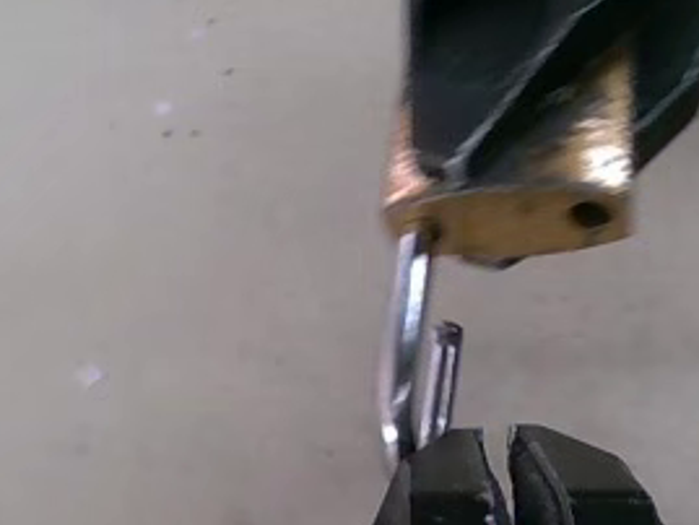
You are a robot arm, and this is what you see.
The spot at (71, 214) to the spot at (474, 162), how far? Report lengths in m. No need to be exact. 0.17 m.
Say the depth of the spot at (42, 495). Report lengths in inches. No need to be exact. 7 in.
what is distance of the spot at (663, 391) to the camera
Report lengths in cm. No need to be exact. 20 cm.
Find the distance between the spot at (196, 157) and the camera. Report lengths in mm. 255 mm.
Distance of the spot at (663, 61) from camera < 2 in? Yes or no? No.
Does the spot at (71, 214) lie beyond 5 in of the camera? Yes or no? Yes.
